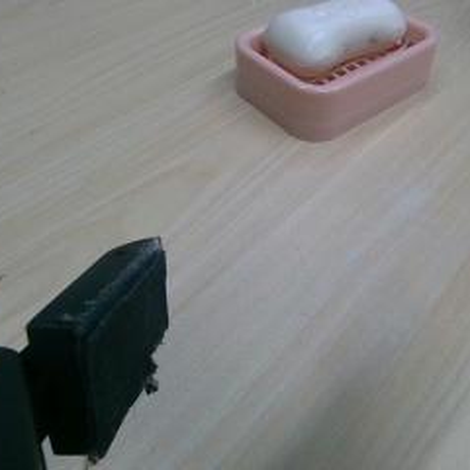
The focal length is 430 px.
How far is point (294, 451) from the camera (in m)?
0.158
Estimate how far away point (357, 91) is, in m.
0.251
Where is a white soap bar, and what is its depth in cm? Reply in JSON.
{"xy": [333, 32], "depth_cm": 25.2}
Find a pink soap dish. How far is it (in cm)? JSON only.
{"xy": [322, 104], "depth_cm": 24.4}
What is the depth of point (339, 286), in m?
0.201
